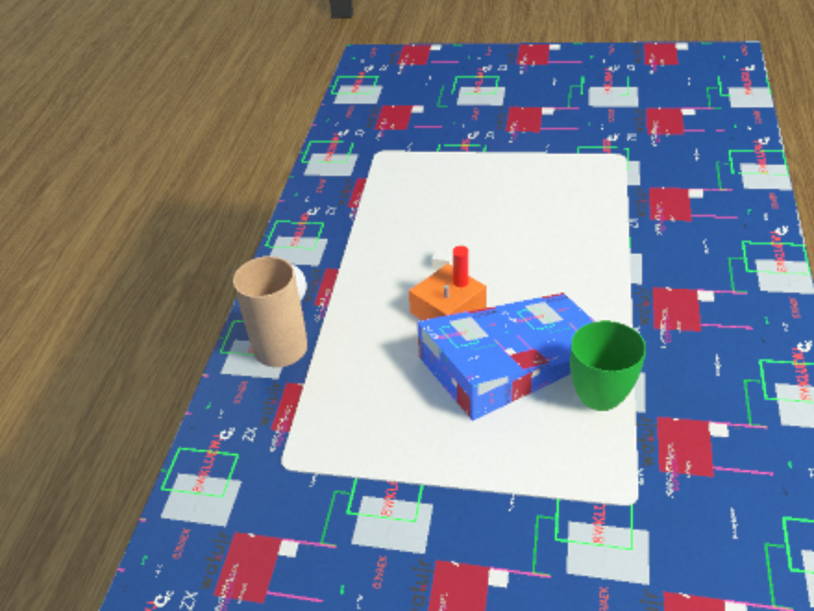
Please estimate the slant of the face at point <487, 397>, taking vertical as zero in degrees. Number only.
0
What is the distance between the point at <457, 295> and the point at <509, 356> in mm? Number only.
114
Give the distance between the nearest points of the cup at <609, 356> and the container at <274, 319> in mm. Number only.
297
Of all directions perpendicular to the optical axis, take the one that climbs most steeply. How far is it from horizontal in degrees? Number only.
47
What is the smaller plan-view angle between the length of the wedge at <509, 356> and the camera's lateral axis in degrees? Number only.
30
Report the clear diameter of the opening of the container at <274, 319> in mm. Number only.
64
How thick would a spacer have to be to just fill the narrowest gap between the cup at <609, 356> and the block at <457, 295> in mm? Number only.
145
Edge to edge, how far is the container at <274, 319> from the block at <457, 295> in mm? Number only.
128
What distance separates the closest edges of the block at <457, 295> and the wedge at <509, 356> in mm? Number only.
11
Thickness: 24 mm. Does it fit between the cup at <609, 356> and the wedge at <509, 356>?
Nope
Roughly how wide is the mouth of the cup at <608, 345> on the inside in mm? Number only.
69
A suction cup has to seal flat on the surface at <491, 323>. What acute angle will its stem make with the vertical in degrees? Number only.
16
